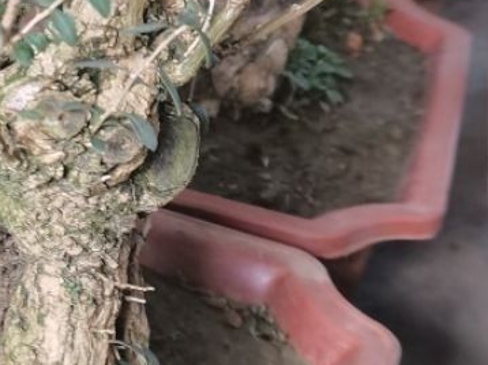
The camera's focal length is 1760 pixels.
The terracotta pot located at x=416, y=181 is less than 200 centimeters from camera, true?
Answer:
Yes.
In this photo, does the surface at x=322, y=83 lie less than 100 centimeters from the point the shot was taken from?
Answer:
Yes.
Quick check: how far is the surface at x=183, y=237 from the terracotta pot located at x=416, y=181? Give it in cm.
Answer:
11.4
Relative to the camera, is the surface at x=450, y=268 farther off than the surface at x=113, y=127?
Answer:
Yes.
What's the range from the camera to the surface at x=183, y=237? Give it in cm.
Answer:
55.2
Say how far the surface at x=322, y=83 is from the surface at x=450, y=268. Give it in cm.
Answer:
9.9
